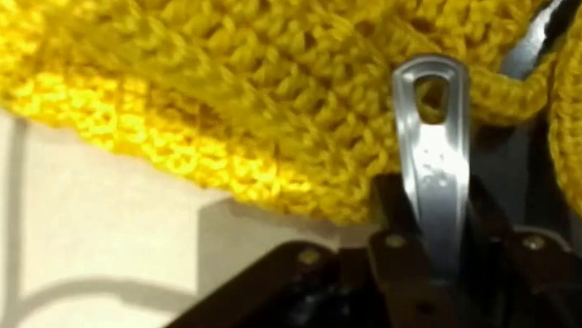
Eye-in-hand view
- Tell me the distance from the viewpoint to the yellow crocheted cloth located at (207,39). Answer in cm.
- The depth is 15.8 centimeters.
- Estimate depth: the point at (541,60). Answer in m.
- Roughly 0.187 meters from the viewpoint.
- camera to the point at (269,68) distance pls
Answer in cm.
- It's 16.1 centimeters away.
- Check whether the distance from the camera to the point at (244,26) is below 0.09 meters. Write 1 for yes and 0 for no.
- 0
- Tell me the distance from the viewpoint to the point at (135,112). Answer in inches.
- I'd estimate 7.6 inches.
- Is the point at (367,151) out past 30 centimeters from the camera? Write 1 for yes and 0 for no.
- 0
